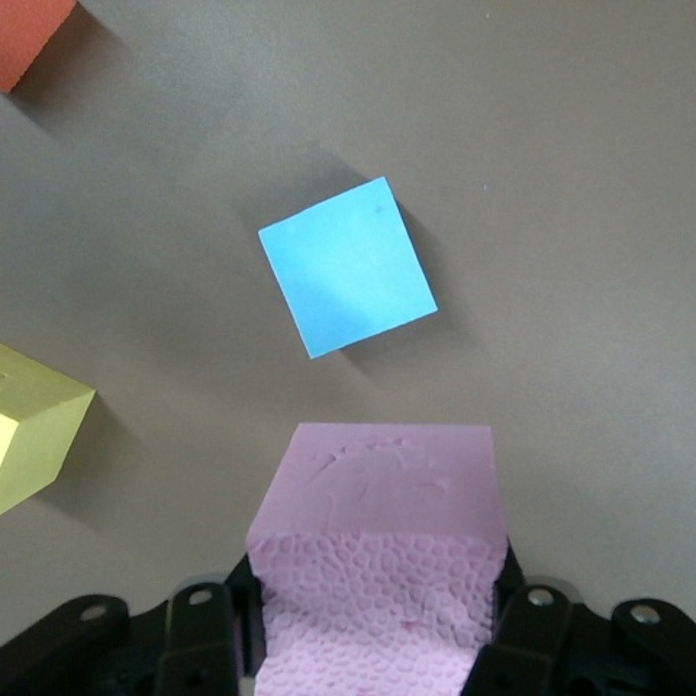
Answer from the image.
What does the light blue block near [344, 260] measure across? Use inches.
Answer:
2.3
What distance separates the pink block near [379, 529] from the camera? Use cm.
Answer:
12.4
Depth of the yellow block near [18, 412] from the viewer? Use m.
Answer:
0.255
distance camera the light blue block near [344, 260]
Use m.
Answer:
0.241
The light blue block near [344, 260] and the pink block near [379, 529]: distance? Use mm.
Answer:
143
